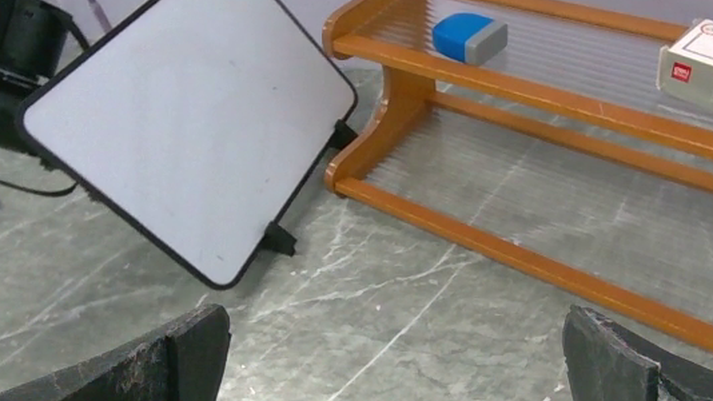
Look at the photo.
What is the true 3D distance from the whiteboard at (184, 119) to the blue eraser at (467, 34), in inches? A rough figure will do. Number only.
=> 10
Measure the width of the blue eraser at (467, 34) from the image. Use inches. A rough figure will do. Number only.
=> 2
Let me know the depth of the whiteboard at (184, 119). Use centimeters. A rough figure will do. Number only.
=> 52
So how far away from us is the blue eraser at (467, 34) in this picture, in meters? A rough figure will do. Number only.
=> 0.46
